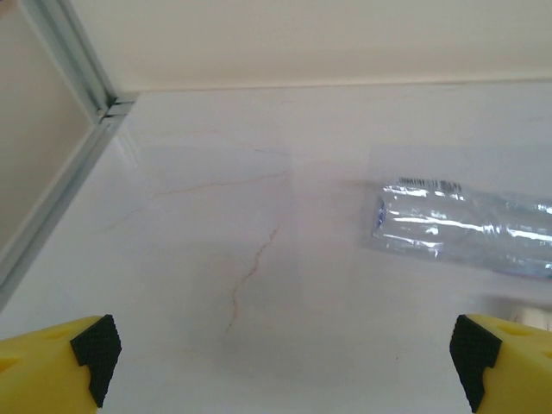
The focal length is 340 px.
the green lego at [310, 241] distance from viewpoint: not in the image
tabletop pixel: [259, 172]
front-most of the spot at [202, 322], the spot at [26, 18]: the spot at [202, 322]
